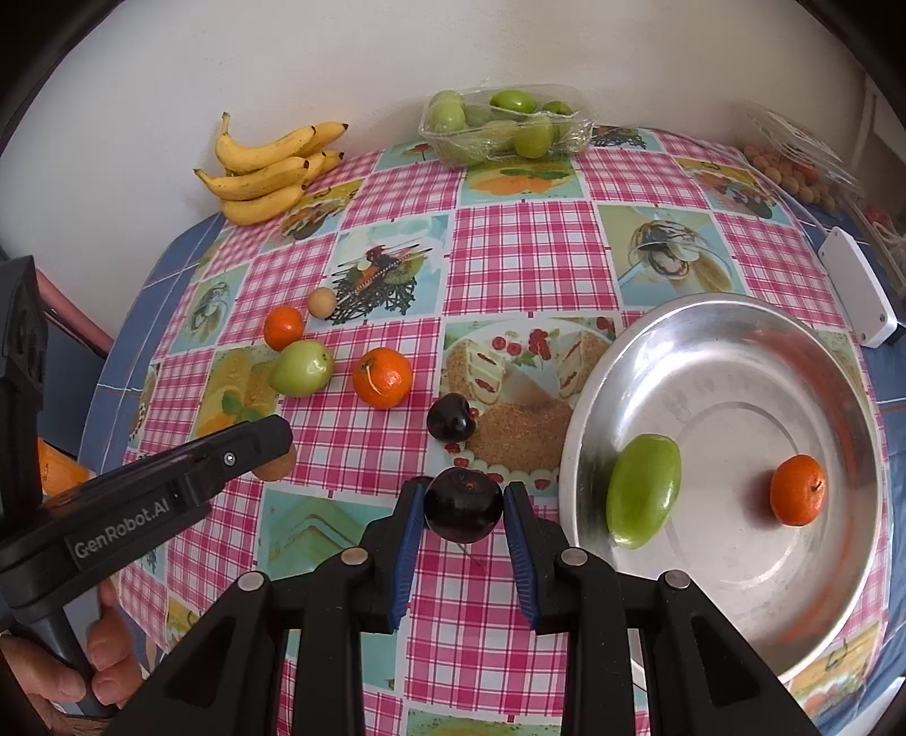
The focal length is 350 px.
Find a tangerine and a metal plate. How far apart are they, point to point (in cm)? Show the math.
Tangerine: at (382, 374), depth ≈ 19.6 cm
Metal plate: at (722, 374), depth ≈ 17.6 cm
Gap in the image plane ≈ 21.2 cm
Depth gap = 19.6 − 17.6 = 2.0 cm
Total distance = √(gap in the image plane² + depth gap²) = √(21.2² + 2.0²) = 21.3 cm
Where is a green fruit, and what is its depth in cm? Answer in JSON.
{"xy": [643, 489], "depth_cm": 13.9}
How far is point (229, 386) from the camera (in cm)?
26.9
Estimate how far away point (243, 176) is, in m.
0.342
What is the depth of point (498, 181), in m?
0.293
